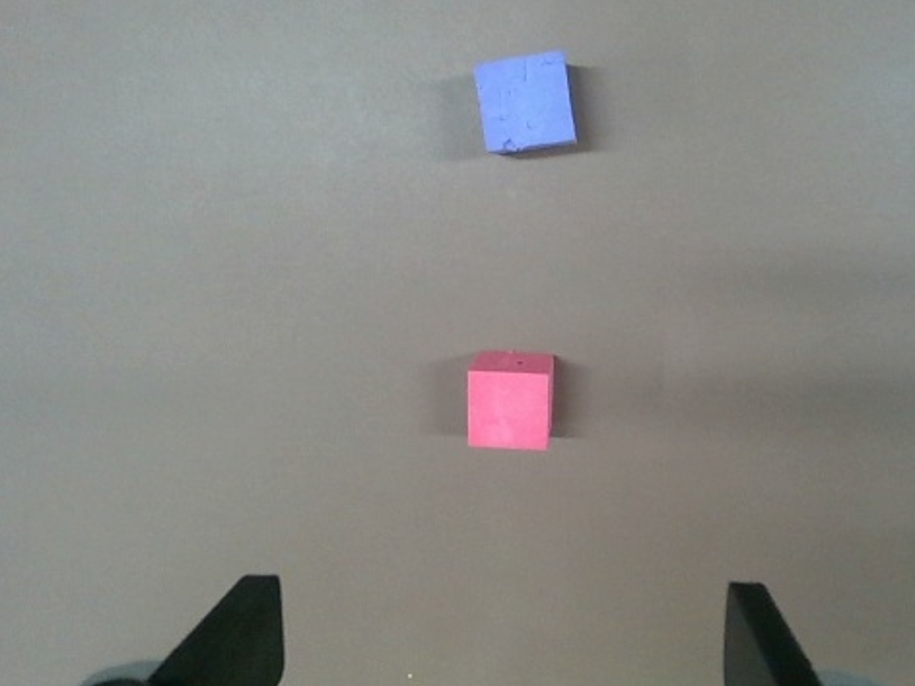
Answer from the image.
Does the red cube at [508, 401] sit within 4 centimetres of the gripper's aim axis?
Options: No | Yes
Yes
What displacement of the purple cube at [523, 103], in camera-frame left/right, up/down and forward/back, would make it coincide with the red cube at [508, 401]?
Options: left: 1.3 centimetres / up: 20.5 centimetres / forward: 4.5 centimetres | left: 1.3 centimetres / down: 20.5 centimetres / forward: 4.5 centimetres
left: 1.3 centimetres / down: 20.5 centimetres / forward: 4.5 centimetres
